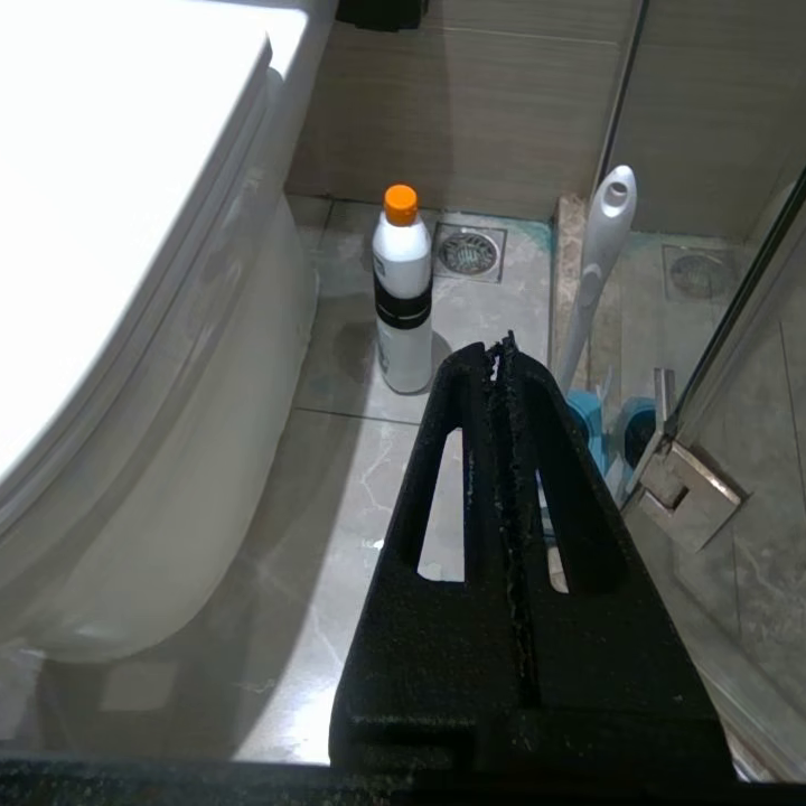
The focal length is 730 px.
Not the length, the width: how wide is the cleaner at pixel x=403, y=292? roughly 0.062 metres
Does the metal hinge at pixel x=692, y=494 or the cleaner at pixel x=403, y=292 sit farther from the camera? the cleaner
